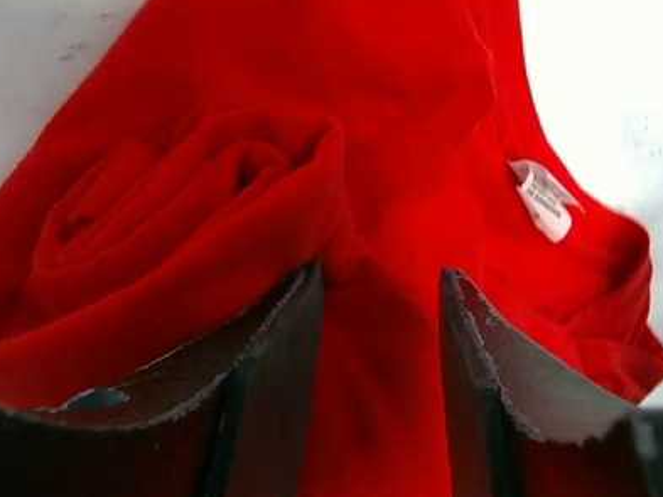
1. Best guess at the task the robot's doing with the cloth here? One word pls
folding
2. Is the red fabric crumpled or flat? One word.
crumpled
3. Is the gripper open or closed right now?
It's open, with a clear gap between the two fingers.
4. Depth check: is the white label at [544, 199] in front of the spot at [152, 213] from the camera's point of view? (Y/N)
N.
